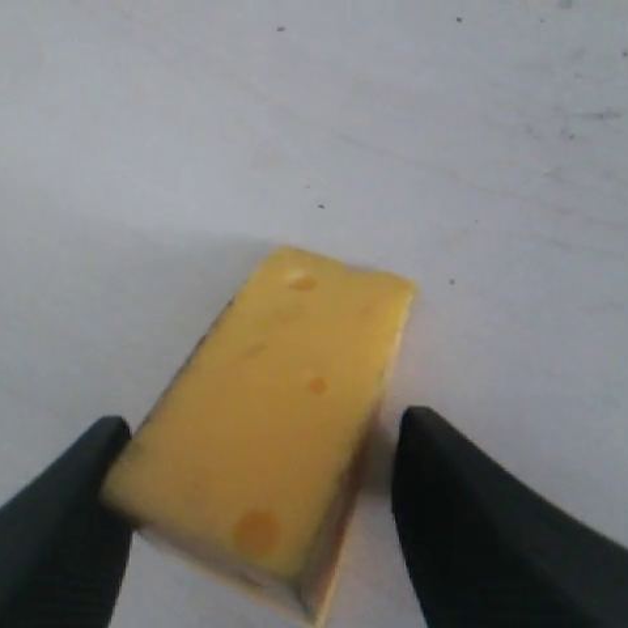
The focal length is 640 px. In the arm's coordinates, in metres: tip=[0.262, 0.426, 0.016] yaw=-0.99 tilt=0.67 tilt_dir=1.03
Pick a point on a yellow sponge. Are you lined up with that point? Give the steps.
Yellow sponge: pixel (270, 420)
Going straight down, the gripper lands at: (262, 459)
Error right in the image ≈ 0.007 m
Error up in the image ≈ 0.006 m
Image right, in the arm's axes = (cos(yaw), sin(yaw)) = (cos(-0.99), sin(-0.99)) = (0.549, -0.836)
Image up, in the arm's axes = (-sin(yaw), cos(yaw)) = (0.836, 0.549)
Move = error right · image right + error up · image up = 0.007 · (0.549, -0.836) + 0.006 · (0.836, 0.549) = (0.009, -0.003) m
Goal = tip + move = (0.262, 0.426) + (0.009, -0.003) = (0.271, 0.423) m
Distance to move = √(0.009² + (-0.003)²) = 0.009 m
Lined up (within 0.02 m)? 0.009 < 0.02, so yes
